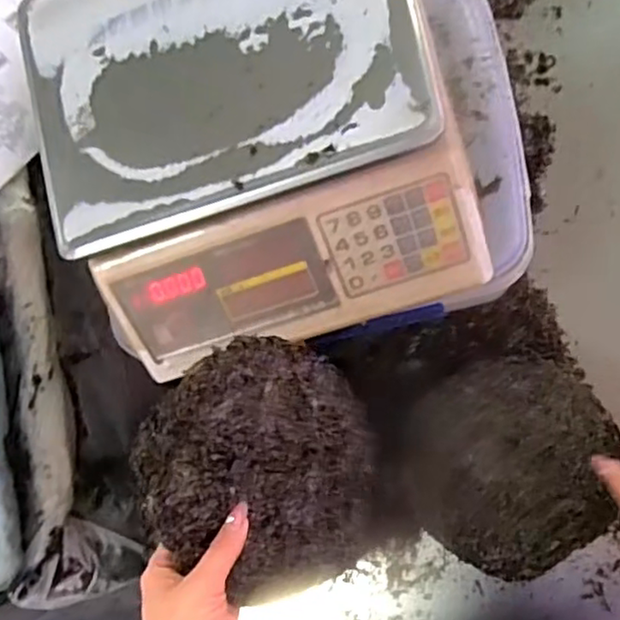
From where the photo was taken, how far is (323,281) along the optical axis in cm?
56.6

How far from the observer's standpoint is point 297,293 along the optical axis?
0.575 m

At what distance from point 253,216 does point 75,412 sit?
288mm

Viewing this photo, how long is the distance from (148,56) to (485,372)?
15.05 inches

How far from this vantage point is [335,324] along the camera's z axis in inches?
22.68

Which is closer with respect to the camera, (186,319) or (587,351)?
(186,319)

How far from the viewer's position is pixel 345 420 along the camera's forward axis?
51.8cm

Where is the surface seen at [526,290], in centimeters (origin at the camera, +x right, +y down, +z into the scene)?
(23.9, -2.0, 71.4)

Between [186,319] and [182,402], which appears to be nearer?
[182,402]

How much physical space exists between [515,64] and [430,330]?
0.322 meters

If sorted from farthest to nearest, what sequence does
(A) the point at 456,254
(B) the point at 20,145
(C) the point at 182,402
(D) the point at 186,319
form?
1. (B) the point at 20,145
2. (D) the point at 186,319
3. (A) the point at 456,254
4. (C) the point at 182,402

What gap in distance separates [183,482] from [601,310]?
1.648ft

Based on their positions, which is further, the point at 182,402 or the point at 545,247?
the point at 545,247

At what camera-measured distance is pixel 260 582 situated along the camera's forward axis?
1.427 feet

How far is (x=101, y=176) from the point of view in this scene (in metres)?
0.564

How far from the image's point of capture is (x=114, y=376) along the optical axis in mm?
702

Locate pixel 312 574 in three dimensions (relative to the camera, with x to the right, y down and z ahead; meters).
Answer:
(0.001, 0.196, 0.466)

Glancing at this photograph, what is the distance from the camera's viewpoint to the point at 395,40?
0.516m

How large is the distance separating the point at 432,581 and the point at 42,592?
0.393 m

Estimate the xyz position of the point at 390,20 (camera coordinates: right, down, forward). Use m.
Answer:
(0.063, -0.206, 0.520)

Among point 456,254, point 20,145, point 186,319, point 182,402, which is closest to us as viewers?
point 182,402

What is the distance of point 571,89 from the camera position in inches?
30.00

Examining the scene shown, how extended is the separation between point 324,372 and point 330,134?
0.173 metres
